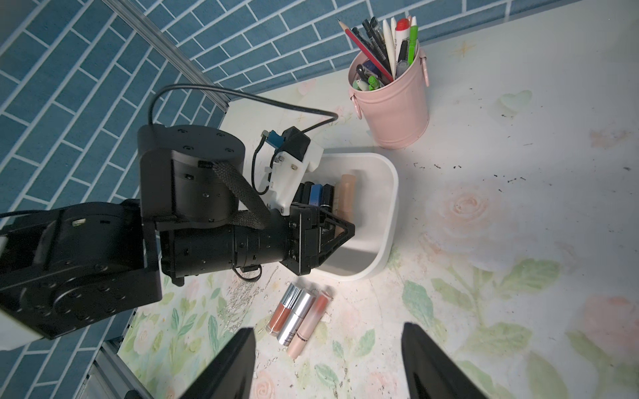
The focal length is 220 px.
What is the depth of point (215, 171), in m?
0.152
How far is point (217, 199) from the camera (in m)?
0.162
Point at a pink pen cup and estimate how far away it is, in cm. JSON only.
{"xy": [393, 108], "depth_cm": 30.8}
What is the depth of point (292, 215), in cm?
23.1
